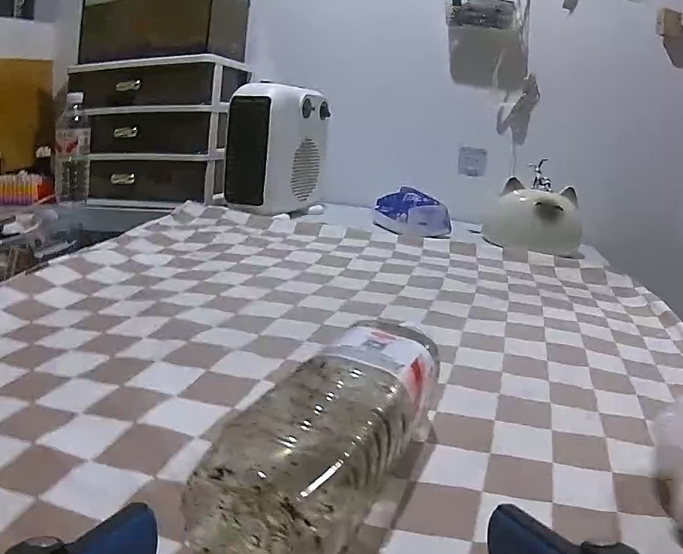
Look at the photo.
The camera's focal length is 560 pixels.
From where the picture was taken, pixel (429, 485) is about 26.9 centimetres away.
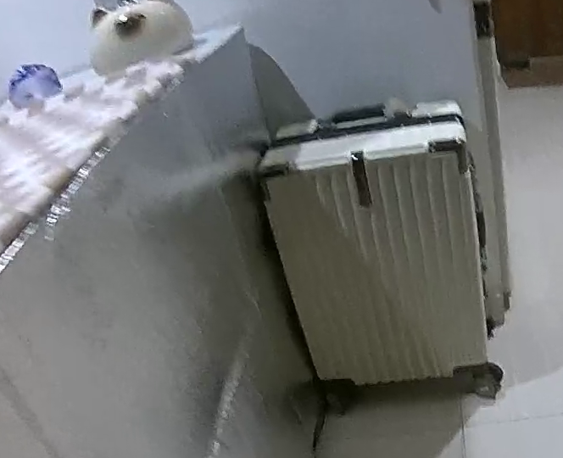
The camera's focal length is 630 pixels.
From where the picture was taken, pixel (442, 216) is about 100.4 centimetres away.
